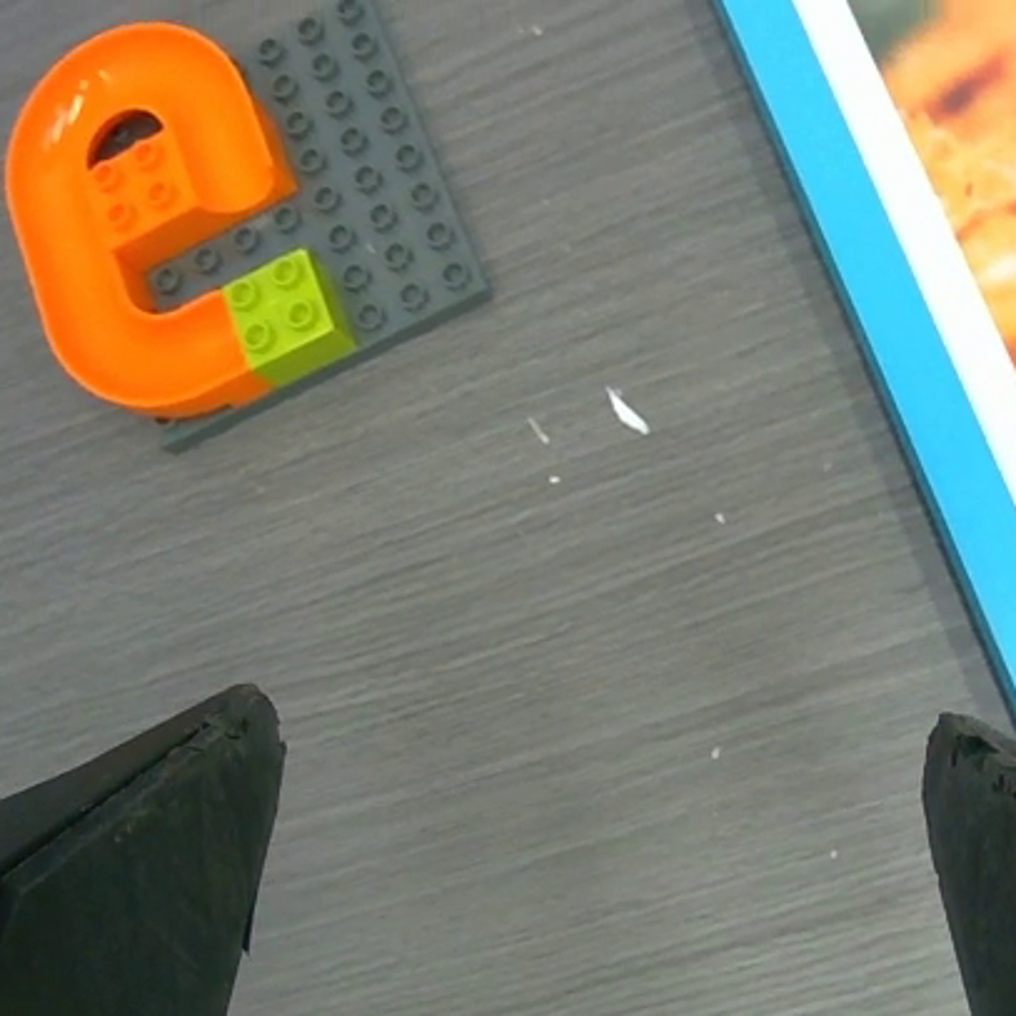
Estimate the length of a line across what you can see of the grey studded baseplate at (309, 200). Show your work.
Real span ≈ 11.0 cm
Opposite edges: (151, 280), (428, 141)
Span in the image = √((428 − 151)² + (280 − 141)²) = 310 px
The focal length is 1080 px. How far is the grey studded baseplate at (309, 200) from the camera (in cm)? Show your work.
Distance from the camera = focal length × real span / span in the image = 1080 × 11.0 / 310 = 38.3 cm
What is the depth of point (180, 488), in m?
0.38
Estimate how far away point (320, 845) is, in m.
0.35
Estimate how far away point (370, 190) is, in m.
0.37
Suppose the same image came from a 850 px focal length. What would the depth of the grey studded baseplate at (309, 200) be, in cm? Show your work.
Distance from the camera = focal length × real span / span in the image = 850 × 11.0 / 310 = 30.2 cm
